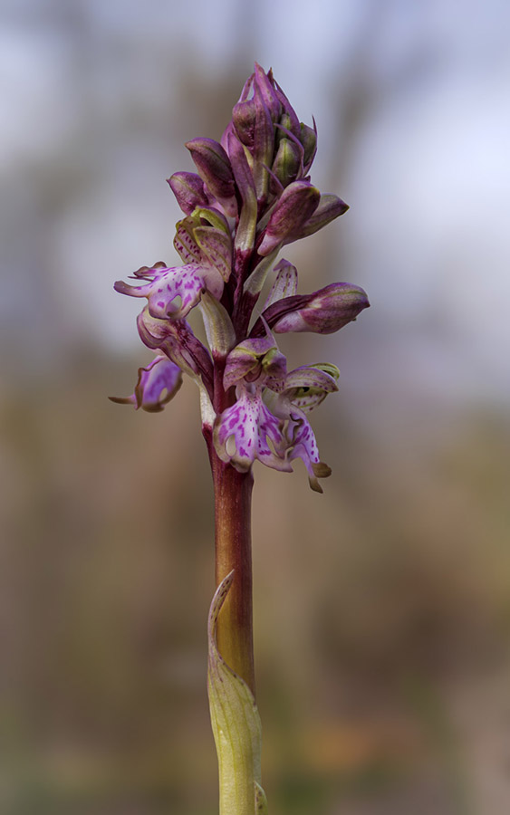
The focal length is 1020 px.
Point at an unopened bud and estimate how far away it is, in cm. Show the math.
Pixel: (318, 310)
Opposite edges: (267, 321), (367, 299)
Size in pixels = sqrt((367 - 267)^2 + (321 - 299)^2) = 102 px
Real size: about 2.2 cm
Depth = focal length * real size / size in pixels = 1020 * 2.2 / 102 = 22.0 cm
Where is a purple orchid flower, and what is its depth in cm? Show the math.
Pixel: (231, 282)
Opposite edges: (242, 470), (256, 64)
Size in pixels = sqrt((256 - 242)^2 + (470 - 64)^2) = 406 px
Real size: about 8.7 cm
Depth = focal length * real size / size in pixels = 1020 * 8.7 / 406 = 21.9 cm
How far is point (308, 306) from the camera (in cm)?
22.1
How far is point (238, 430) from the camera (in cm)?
21.0
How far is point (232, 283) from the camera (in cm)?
22.2
